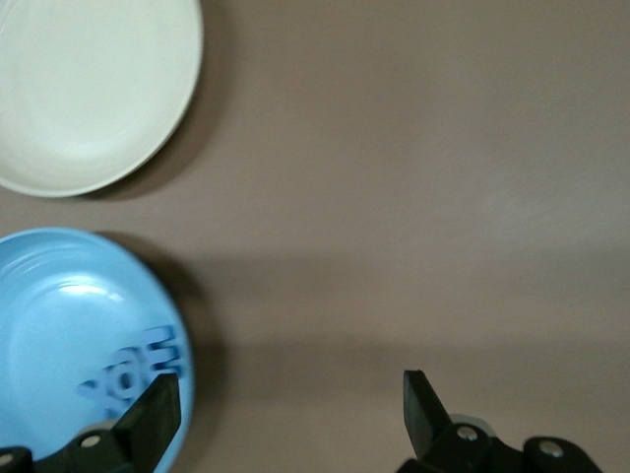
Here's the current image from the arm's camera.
Prompt: Find the distance between pixel 279,390 and the camera. Use cm. Just the number.
Response: 25.7

Prompt: Report the depth value at pixel 221,124. Use cm. Just the number.
Response: 26.9

Prompt: what depth is pixel 183,319 at
Use cm. Just the number.
Response: 26.8

Prompt: Guess how far pixel 614,262 is from the lens. Use cm. Just the number.
Response: 23.3

